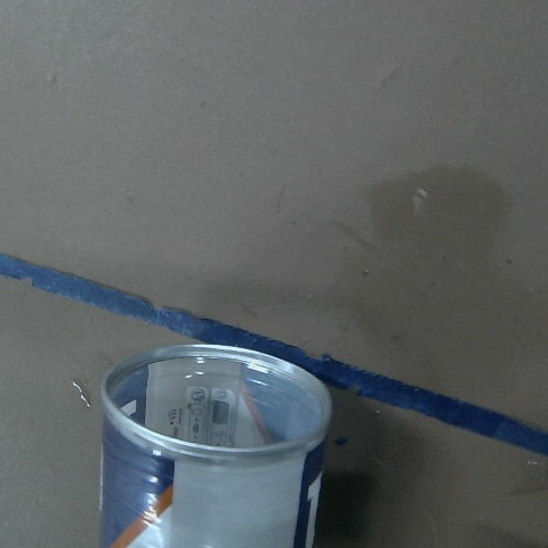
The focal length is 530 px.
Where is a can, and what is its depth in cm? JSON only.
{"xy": [216, 450], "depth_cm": 14.5}
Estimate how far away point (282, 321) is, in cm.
20.4
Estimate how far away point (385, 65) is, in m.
0.178
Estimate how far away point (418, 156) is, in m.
0.181
